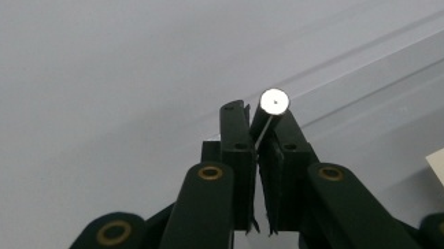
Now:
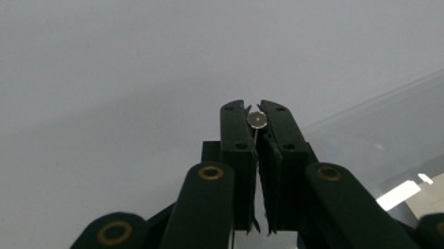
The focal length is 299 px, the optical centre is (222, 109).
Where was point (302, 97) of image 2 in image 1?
[302, 60]
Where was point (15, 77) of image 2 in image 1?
[49, 62]
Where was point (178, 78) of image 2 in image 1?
[187, 52]
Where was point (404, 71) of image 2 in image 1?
[404, 29]
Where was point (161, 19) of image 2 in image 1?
[170, 6]
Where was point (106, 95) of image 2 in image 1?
[124, 71]
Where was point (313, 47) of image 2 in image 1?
[310, 16]
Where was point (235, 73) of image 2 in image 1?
[237, 44]
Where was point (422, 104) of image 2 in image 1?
[424, 57]
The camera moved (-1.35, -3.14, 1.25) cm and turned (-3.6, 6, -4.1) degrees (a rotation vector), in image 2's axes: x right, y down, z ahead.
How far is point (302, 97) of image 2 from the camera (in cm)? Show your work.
Same point in image 1: (302, 60)
Lens distortion: small
With the camera's turn undone = (302, 60) rotated by (3.6, -6, 4.1) degrees = (274, 47)
Disparity in y = 47 - 97 = -50 px
Pixels from centre = 47 - 109 = -62 px
Depth = (focal length * move down - pixels from centre * move ahead) / disparity = (299 * (-3.14) - (-62) * 1.25) / (-50) = (-938.86 - (-77.5)) / (-50) = -861.36 / (-50) = 17.2 cm
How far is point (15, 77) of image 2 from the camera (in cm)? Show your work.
Same point in image 1: (49, 62)
Lens distortion: small
With the camera's turn undone = (49, 62) rotated by (3.6, -6, 4.1) degrees = (6, 24)
Disparity in y = 24 - 77 = -53 px
Pixels from centre = 24 - 109 = -85 px
Depth = (focal length * move down - pixels from centre * move ahead) / disparity = (299 * (-3.14) - (-85) * 1.25) / (-53) = (-938.86 - (-106.25)) / (-53) = -832.61 / (-53) = 15.7 cm
